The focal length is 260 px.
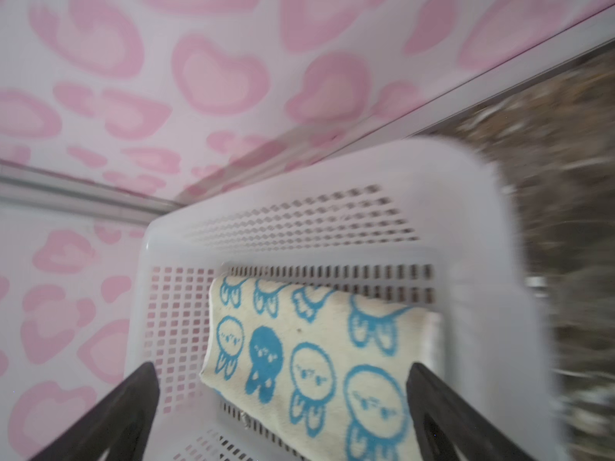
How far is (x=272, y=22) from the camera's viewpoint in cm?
15.8

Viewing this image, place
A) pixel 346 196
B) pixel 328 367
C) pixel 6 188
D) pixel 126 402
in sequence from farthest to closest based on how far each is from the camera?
pixel 6 188 → pixel 328 367 → pixel 346 196 → pixel 126 402

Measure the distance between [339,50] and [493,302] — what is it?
0.172 metres

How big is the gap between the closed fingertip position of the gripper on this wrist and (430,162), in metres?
0.098

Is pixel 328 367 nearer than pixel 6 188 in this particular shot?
Yes

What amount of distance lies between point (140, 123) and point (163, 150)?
41mm

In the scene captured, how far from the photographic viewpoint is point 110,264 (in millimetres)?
320

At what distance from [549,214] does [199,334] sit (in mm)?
348

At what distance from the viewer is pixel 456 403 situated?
77mm

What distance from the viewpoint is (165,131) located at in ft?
0.758

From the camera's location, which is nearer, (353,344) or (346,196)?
(346,196)

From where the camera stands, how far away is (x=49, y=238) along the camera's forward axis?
0.275 metres

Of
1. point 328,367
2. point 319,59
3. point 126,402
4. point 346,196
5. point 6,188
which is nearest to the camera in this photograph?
point 126,402

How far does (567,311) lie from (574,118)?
103 millimetres

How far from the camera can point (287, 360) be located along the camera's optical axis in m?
0.235

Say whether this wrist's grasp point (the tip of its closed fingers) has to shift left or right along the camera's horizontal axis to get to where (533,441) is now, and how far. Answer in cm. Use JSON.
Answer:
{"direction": "right", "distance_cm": 7.5}

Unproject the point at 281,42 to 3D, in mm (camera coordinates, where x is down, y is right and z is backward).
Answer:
(-117, -18, -171)

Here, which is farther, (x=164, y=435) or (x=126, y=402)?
(x=164, y=435)

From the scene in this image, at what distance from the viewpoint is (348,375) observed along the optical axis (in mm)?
197

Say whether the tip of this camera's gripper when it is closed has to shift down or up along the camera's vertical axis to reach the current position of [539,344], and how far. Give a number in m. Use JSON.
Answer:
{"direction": "up", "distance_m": 0.020}

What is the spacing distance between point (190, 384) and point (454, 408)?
1.083ft

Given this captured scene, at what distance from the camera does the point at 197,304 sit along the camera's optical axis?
12.92 inches

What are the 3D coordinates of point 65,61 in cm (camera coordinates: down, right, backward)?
(-10.6, -16.1, -15.5)

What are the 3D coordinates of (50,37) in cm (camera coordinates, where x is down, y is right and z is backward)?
(-11.0, -15.6, -14.1)

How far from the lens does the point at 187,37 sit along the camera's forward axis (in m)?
0.157

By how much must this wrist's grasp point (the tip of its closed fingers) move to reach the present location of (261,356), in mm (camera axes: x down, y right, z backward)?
(68, -36, -163)

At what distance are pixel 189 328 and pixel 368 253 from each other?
0.244 m
